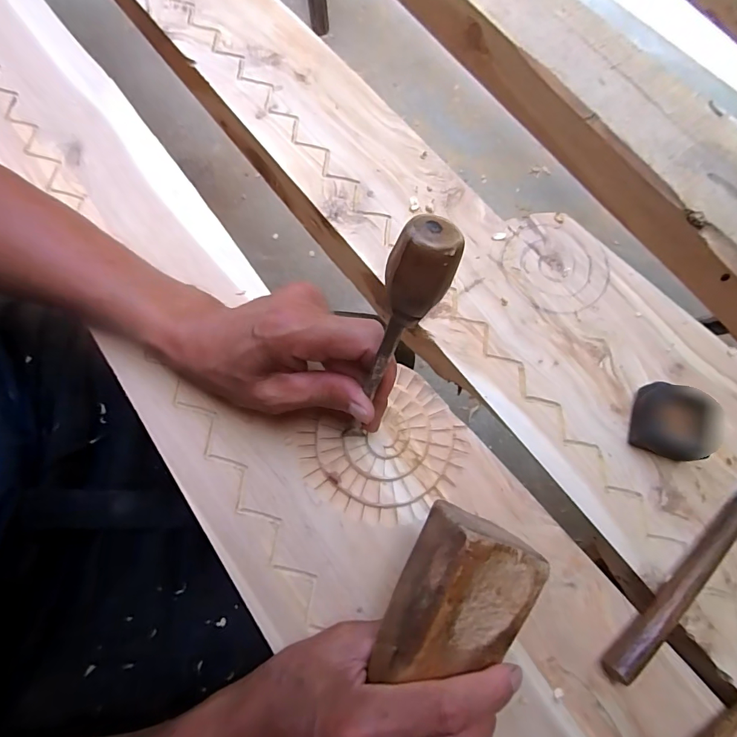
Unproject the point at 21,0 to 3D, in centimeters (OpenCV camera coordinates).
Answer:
(-34.9, -37.0, 43.2)

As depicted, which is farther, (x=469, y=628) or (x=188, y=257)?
(x=188, y=257)

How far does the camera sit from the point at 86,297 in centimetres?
28.4

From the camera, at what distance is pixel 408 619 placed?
0.228 meters

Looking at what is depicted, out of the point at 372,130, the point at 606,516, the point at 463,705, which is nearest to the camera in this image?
the point at 463,705

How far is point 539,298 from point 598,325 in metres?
0.054

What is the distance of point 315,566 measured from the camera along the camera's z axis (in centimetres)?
29.6

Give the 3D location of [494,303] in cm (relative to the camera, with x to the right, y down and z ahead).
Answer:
(10.7, -5.5, 36.4)

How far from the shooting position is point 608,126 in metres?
0.413

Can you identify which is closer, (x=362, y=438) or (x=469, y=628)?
(x=469, y=628)

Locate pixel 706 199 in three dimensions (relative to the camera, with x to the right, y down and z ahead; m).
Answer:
(0.312, -0.156, 0.396)

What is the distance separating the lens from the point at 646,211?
1.396ft

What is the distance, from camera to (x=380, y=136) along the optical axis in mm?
413

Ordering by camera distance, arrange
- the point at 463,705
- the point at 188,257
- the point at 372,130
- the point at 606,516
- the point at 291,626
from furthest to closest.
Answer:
the point at 372,130
the point at 188,257
the point at 606,516
the point at 291,626
the point at 463,705

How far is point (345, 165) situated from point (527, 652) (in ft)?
1.359

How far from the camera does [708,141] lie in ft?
1.363

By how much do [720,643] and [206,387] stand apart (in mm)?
406

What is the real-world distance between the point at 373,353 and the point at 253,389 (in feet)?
0.257

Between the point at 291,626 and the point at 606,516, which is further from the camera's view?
the point at 606,516

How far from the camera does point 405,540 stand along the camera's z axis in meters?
0.304

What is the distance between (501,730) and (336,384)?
24.5cm

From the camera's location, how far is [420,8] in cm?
50.7

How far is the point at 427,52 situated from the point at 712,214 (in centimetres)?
114.4
